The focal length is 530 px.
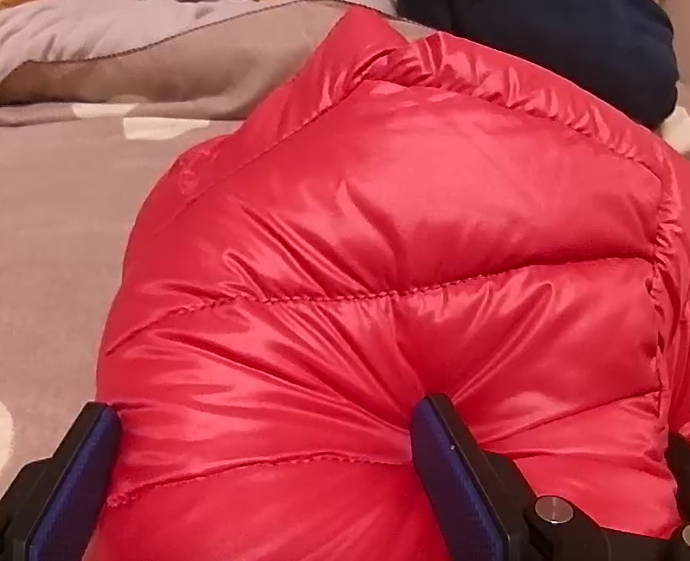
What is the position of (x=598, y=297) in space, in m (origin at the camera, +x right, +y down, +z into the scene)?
(0.060, 0.004, 0.115)

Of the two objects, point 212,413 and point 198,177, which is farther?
point 198,177

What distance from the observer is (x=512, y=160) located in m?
0.123

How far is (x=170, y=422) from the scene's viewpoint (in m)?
0.100

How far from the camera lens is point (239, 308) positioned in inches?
4.50

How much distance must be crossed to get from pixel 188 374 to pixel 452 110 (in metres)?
0.089

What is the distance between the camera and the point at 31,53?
37.7 centimetres

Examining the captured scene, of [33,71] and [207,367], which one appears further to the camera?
[33,71]

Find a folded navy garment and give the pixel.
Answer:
(543,17)

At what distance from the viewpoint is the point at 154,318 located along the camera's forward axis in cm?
11.6

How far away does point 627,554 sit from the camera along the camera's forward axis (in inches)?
2.78

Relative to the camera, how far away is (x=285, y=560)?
0.081 metres

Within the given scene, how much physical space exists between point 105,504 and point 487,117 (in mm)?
125

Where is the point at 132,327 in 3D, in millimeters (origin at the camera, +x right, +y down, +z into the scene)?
(-49, 11, 117)

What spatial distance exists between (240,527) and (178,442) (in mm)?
22

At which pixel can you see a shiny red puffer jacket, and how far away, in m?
(405, 267), 0.118 m

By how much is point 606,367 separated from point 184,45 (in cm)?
38.4

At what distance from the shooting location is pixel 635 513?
0.305 ft

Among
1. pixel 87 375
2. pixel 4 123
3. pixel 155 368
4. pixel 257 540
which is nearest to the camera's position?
pixel 257 540
